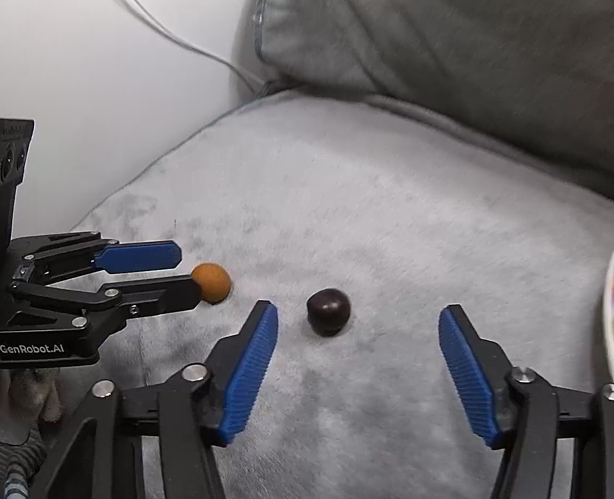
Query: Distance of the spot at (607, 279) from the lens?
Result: 4.4 inches
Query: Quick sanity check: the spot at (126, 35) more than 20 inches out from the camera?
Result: No
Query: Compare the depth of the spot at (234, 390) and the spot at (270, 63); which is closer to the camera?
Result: The spot at (234, 390)
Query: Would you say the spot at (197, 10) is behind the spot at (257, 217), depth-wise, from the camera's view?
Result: Yes
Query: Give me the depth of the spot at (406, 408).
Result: 5.4 inches
